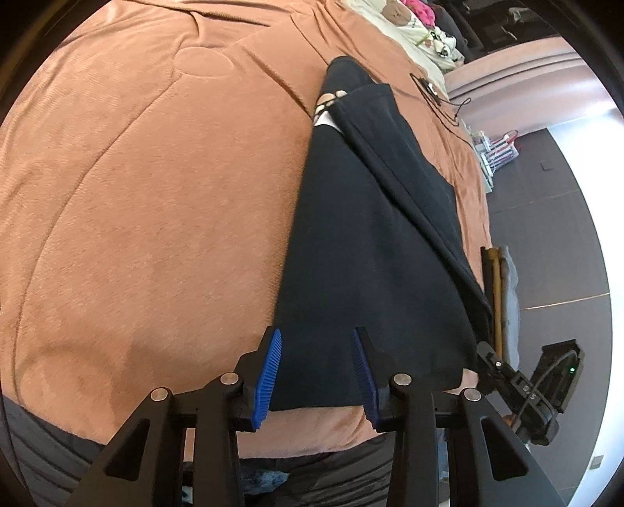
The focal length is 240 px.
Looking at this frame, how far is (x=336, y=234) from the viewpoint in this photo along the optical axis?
0.516 feet

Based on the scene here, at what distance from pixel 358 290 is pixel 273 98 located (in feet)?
0.552

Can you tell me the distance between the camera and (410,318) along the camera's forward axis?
19.2 cm

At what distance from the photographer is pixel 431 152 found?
0.386 meters

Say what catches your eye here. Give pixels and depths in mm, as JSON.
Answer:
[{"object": "orange bedspread", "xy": [136, 194], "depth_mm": 91}, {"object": "black garment", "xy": [371, 249], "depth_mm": 172}]

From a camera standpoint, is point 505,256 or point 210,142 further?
point 505,256

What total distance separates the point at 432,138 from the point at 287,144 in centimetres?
42.8

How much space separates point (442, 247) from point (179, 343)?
240 millimetres

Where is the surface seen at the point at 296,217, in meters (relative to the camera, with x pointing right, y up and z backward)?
(-0.011, 0.034, -0.150)

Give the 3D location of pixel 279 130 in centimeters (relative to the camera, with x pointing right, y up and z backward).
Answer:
(-2.6, 10.5, -15.7)

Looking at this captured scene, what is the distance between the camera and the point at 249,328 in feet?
0.399

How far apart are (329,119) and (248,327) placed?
17.8 cm

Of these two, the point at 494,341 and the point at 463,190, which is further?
the point at 463,190

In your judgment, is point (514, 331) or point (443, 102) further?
point (443, 102)

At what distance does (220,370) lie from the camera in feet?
0.347

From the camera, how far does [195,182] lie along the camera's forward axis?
11.4 cm

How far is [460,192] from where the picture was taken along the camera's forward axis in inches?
17.91

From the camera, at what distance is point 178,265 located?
0.102 m
